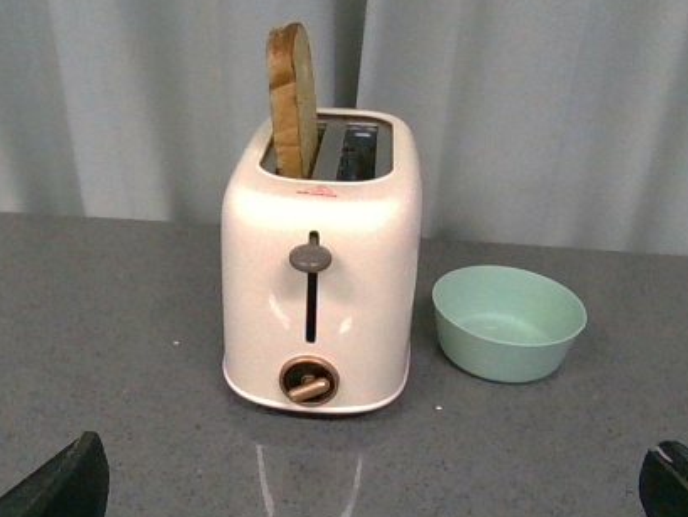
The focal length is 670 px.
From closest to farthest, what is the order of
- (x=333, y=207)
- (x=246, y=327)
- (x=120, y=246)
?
1. (x=333, y=207)
2. (x=246, y=327)
3. (x=120, y=246)

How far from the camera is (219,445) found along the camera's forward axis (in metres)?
0.439

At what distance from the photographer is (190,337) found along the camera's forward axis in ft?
1.818

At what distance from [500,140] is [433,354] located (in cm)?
26.7

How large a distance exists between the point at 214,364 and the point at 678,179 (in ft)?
1.681

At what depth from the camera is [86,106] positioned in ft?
2.296

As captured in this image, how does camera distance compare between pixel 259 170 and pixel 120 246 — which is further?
pixel 120 246

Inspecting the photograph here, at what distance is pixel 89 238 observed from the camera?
0.723 metres

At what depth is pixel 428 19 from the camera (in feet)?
2.130

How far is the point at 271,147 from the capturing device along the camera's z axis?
47.6 cm

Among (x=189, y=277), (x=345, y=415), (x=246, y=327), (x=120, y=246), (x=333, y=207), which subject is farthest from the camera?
(x=120, y=246)

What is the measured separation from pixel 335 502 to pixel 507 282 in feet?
0.912

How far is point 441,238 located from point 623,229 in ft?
0.639

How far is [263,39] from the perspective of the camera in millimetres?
642

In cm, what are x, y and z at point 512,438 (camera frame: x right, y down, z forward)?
(11.6, 12.5, 46.1)

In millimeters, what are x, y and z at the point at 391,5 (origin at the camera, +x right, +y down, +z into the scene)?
(41, -225, 627)

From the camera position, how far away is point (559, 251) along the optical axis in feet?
2.453

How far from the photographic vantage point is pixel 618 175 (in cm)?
71.9

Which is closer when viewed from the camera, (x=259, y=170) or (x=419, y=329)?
(x=259, y=170)

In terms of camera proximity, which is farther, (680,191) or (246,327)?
(680,191)

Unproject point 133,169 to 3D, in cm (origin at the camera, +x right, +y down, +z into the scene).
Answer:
(-22.9, -9.6, 73.1)

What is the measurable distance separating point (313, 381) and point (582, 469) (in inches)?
7.34

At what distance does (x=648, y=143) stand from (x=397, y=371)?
1.341ft
